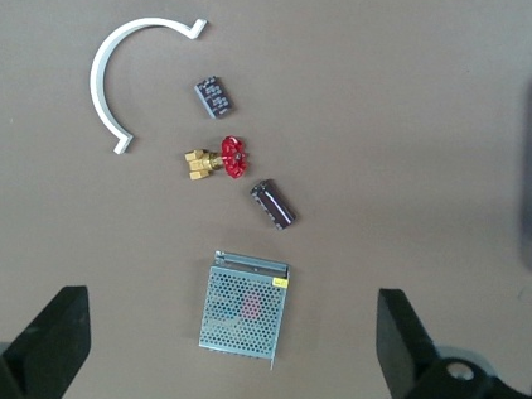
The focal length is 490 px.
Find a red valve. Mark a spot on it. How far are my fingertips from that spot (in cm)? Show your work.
Where the fingertips would meet: pixel (233, 315), depth ≈ 16.4 cm
Red valve: pixel (232, 155), depth ≈ 58.6 cm
Ahead = object depth - fingertip depth = 58.6 - 16.4 = 42.2 cm
Right of the fingertips ≈ -2.7 cm
Down from the fingertips ≈ -3.2 cm
Distance = sqrt(ahead^2 + right^2 + down^2) = sqrt(42.2^2 + (-2.7)^2 + (-3.2)^2) = 42.4 cm
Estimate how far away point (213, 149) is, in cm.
63.3
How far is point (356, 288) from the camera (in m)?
0.643
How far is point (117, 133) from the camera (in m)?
0.613
